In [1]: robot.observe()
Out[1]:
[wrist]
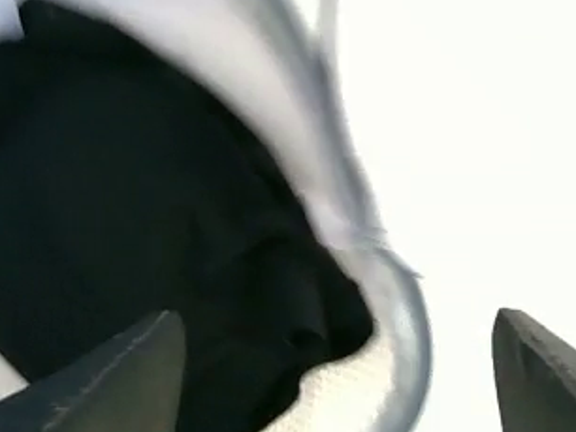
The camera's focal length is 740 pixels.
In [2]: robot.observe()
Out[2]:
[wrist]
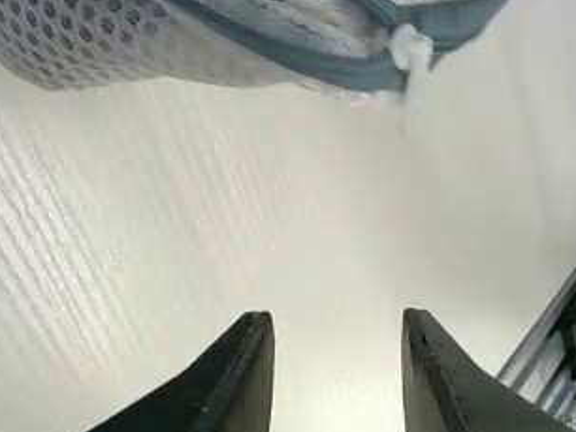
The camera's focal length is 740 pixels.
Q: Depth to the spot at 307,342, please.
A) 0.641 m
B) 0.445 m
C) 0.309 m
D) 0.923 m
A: C)
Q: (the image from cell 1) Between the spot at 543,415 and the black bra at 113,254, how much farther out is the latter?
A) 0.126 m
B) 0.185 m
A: B)
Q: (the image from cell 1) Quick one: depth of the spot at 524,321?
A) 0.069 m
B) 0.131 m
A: B)
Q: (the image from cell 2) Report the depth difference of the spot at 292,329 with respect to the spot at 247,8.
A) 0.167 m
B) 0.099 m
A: A)
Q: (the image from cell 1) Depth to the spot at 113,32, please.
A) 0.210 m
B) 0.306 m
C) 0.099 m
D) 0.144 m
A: B)
